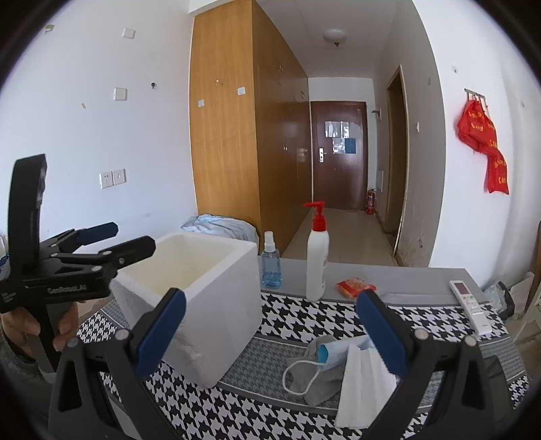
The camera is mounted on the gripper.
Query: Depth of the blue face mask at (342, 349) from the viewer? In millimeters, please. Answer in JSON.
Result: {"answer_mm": 217}
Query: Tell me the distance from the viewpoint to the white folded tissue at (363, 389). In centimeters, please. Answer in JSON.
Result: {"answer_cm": 18.5}
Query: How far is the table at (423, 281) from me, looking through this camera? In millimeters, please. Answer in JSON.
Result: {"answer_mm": 407}
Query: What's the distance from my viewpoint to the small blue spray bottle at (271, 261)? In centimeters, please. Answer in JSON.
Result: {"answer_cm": 44.0}
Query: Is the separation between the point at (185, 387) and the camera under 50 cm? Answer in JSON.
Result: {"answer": true}
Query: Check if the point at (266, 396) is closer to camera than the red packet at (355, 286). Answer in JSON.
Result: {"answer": true}
